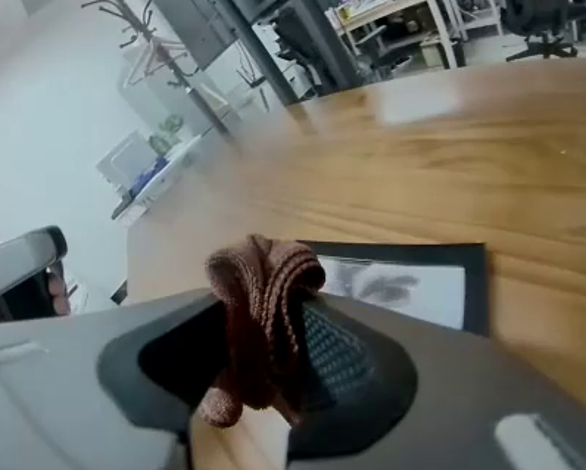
What's the depth to point (84, 92)? Measure in centimeters. Answer: 115.1 centimetres
What's the depth to the brown knitted cloth at (258, 316)? Measure in centimeters. Answer: 9.7 centimetres
What's the depth to point (256, 326)? Measure in centimeters. Answer: 9.7 centimetres
What's the depth to point (155, 145)? Measure in centimeters. Answer: 139.9 centimetres
What's the depth to point (89, 52)? Measure in centimeters. Answer: 103.0 centimetres
What's the depth to point (443, 37)? Measure in centimeters. Answer: 107.1 centimetres
Please report the distance between the lens and point (180, 205). Measure in centimeters. Answer: 50.5 centimetres
